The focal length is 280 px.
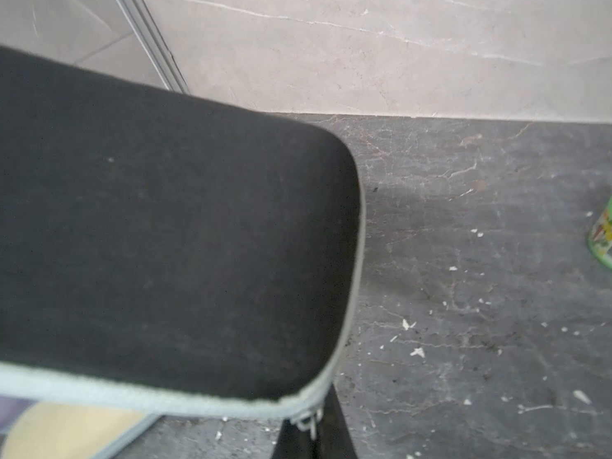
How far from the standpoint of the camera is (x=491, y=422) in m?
0.20

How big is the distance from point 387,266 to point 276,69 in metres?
0.44

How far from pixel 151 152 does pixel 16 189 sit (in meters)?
0.03

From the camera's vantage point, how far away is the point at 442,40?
1.267 ft

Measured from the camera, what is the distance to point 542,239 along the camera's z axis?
0.27 meters

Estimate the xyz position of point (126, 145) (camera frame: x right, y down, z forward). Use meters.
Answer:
(-0.050, -0.022, 0.080)

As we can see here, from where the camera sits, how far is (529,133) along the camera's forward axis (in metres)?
0.37

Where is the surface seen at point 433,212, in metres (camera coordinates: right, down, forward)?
(0.155, -0.019, 0.328)

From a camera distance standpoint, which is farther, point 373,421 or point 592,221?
point 592,221

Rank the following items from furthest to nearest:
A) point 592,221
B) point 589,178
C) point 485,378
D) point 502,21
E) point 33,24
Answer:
point 33,24 > point 502,21 > point 589,178 > point 592,221 > point 485,378

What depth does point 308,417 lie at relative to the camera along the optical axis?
7.0 centimetres

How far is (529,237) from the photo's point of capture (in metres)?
0.28

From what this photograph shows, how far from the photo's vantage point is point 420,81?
0.44 meters

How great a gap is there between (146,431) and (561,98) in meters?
0.61

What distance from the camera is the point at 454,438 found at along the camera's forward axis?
7.92 inches

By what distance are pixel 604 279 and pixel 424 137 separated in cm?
26.2

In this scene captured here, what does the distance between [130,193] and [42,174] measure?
0.069 ft

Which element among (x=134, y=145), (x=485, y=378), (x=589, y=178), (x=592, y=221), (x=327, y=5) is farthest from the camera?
(x=327, y=5)

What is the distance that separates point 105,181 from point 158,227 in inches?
0.79

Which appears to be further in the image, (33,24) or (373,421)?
(33,24)

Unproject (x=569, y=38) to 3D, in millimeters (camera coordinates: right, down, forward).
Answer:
(326, -221, 324)

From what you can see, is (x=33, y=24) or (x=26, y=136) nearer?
(x=26, y=136)

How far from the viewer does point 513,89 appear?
0.38 meters
